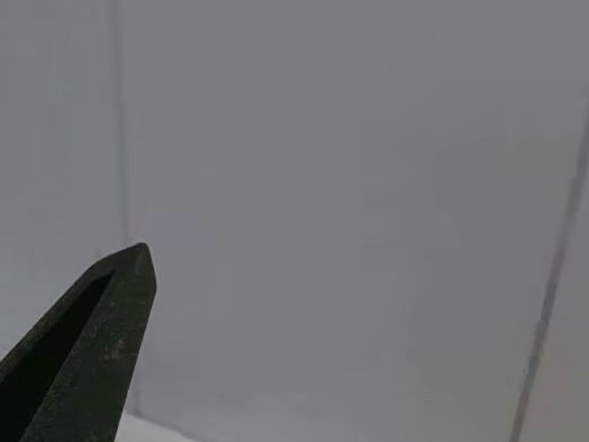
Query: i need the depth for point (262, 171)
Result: ~0.626 m.
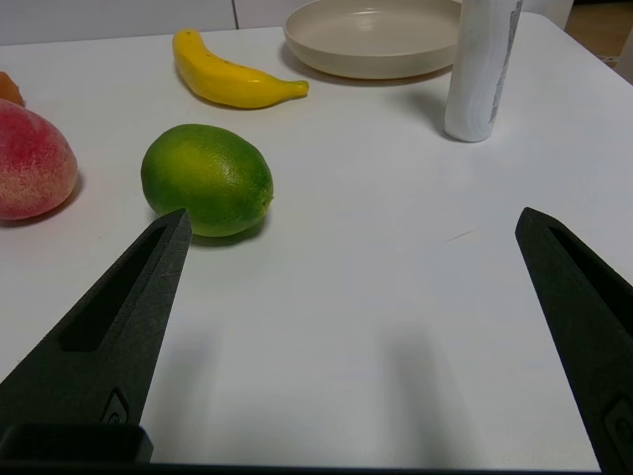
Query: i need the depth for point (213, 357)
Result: ~0.204 m.
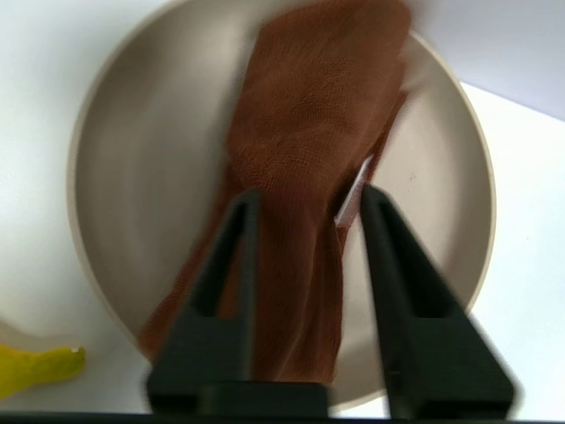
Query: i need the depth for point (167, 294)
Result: ~0.185 m.
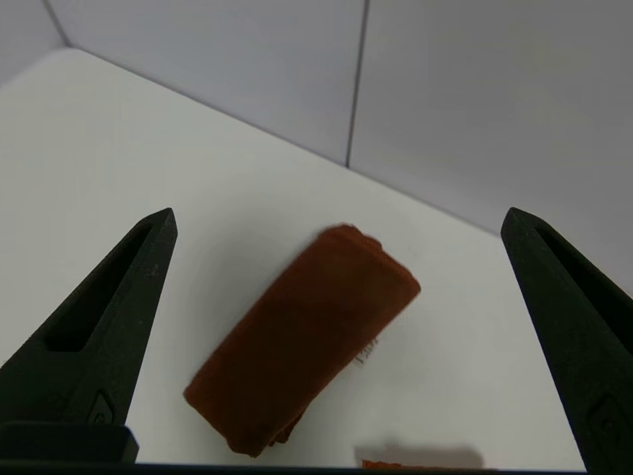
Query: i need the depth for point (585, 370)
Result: ~0.088 m.
